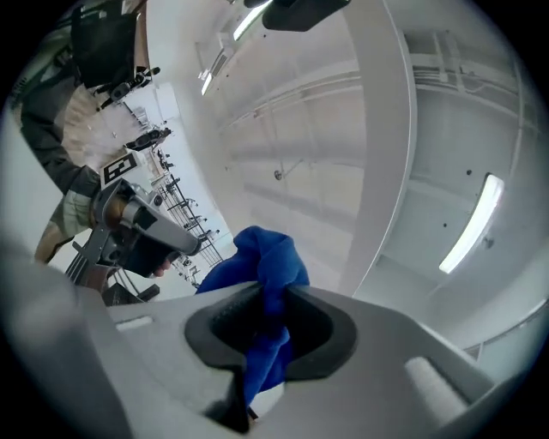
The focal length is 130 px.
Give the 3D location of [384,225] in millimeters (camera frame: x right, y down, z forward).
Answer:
(673, 47, 657)

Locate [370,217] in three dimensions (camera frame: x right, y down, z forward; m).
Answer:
(0.603, -0.006, 0.716)

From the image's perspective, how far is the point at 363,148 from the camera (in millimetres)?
1640

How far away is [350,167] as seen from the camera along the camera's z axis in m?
1.940

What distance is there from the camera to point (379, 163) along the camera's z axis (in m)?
0.528

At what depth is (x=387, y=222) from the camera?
0.636 metres

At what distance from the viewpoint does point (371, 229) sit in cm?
74.8

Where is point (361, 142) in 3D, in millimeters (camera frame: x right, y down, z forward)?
(1327, -1162, 1609)

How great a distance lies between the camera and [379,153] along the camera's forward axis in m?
0.505

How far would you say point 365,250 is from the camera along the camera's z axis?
0.859 m

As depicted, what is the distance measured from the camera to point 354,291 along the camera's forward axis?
46.31 inches

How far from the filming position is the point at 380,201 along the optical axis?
619mm
